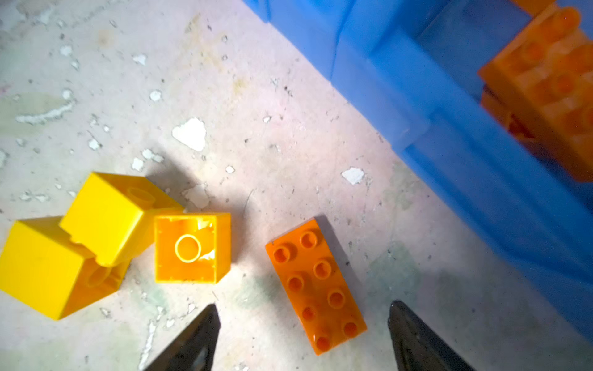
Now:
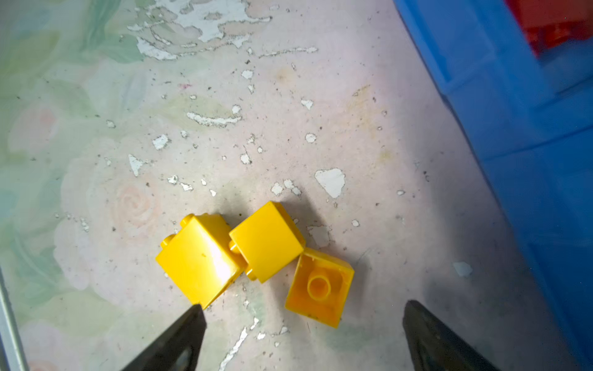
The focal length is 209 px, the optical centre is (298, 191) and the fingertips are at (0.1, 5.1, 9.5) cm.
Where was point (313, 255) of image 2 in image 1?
[172, 216]
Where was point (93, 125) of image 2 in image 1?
out of view
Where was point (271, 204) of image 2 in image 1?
[93, 174]
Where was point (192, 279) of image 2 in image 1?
[39, 290]
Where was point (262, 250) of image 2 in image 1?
[100, 228]
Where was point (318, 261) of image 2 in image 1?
[179, 220]
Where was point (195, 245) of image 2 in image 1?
[27, 250]
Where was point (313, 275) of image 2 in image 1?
[178, 237]
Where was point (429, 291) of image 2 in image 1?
[326, 212]
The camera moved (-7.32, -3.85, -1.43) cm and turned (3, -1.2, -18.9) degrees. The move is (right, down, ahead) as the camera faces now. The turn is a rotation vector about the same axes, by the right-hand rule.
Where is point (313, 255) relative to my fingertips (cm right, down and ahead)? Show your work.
Match in image 1: (172, 216)
Lens distortion: small
Without the rotation = (172, 216) rotated by (-3, 1.2, 18.9) degrees = (174, 185)
Disparity in x = 174 - 313 = -139 px
Pixels from centre = 174 - 298 = -124 px
Depth = (focal length × move right - pixels from centre × move ahead) / disparity = (209 × (-7.32) - (-124) × (-1.43)) / (-139) = (-1529.88 - 177.32) / (-139) = -1707.2 / (-139) = 12.3 cm
Right of the camera ≈ 0.9 cm
Down from the camera ≈ 3.5 cm
From the fingertips = (right, down, depth) - fingertips = (0.9, 3.5, 12.3) - (0.1, 5.1, 9.5) = (0.8, -1.6, 2.8) cm
Between the fingers? no
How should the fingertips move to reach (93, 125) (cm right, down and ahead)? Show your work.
Match in image 1: out of view, so can't triangulate
Depth ≈ 15.9 cm
Right of the camera ≈ -15.7 cm
Down from the camera ≈ -4.7 cm
From the fingertips = (right, down, depth) - fingertips = (-15.7, -4.7, 15.9) - (0.1, 5.1, 9.5) = (-15.8, -9.8, 6.4) cm
Between the fingers? no
